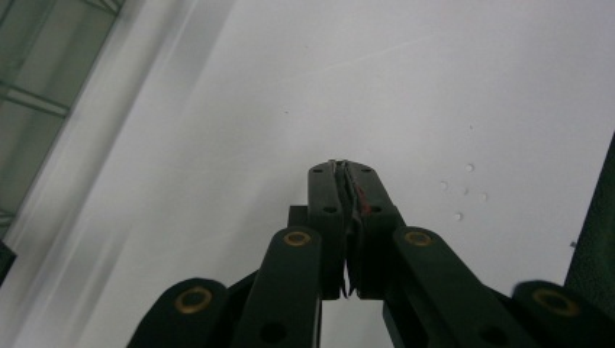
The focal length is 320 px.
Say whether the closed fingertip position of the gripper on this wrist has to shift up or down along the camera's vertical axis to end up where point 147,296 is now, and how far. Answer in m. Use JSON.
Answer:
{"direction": "down", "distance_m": 0.044}

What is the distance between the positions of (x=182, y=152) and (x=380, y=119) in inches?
3.48

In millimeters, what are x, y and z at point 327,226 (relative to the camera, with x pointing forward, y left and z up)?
(69, -4, -12)

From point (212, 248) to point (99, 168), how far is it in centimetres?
5.9

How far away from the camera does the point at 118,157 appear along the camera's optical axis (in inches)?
5.30

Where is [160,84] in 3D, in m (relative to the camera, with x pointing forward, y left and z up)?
(0.137, 0.065, 0.039)

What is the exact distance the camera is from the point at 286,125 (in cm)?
13.8

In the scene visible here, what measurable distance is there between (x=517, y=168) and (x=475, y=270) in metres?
0.05

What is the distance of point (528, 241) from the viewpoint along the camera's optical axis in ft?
0.46

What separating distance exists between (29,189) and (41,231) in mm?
18

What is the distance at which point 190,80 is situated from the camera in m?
0.14

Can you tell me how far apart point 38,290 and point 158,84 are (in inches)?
3.93

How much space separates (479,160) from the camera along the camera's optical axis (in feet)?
0.47

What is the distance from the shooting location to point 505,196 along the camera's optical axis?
0.14 metres

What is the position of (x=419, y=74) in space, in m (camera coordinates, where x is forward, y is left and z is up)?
(0.143, -0.051, 0.045)

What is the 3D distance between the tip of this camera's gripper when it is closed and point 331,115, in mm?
43

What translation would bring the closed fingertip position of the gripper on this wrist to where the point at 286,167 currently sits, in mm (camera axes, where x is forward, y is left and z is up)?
(24, 19, 10)

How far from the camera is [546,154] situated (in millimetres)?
143

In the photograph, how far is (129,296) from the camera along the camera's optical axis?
132mm

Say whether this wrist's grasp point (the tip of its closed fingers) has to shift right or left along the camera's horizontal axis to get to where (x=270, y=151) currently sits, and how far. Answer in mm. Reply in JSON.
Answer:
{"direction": "left", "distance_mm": 26}

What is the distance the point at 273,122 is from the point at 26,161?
0.345 ft

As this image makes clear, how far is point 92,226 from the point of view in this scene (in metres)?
0.13
